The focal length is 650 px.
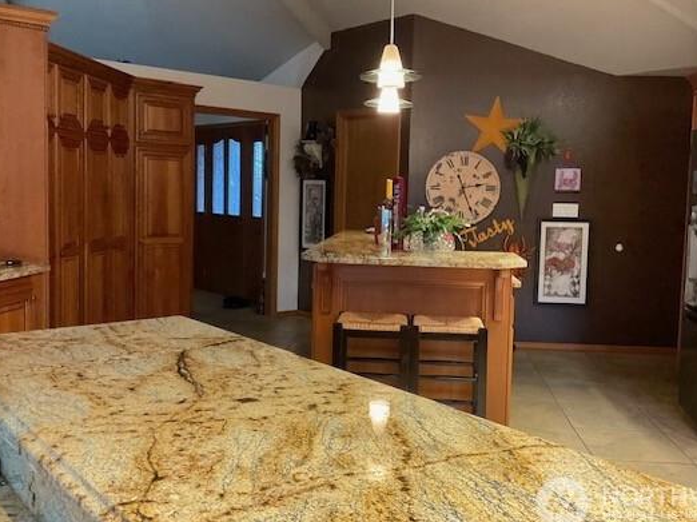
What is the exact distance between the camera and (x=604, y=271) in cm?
551

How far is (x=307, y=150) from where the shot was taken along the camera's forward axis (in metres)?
6.20

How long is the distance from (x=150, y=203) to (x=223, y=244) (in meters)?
2.55

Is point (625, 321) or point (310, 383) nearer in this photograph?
point (310, 383)

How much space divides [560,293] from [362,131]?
2259mm

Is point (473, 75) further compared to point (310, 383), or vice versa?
point (473, 75)

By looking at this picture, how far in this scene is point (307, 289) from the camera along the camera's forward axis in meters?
6.55

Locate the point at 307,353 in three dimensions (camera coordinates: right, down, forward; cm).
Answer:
(-32, 73, 518)

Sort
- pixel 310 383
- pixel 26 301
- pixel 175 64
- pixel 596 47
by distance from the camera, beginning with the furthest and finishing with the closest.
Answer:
1. pixel 175 64
2. pixel 596 47
3. pixel 26 301
4. pixel 310 383

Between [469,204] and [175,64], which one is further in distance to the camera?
[175,64]

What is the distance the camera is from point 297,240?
656 centimetres

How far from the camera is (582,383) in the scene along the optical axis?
15.1 ft

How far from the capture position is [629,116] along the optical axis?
536cm

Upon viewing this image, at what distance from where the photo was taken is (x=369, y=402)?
3.61 feet

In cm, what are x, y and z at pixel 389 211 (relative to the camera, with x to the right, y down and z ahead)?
(23, -28, 369)

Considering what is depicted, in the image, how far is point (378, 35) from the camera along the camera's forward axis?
221 inches

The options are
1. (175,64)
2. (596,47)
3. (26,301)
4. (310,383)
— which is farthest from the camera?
(175,64)

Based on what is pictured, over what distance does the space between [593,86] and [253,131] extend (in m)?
3.47

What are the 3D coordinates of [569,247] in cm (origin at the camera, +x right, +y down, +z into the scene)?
(189, -11, 550)

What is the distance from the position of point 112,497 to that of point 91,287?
159 inches

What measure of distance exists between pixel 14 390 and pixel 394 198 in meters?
2.75

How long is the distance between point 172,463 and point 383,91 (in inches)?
119

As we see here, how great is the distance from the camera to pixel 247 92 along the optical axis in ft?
20.0
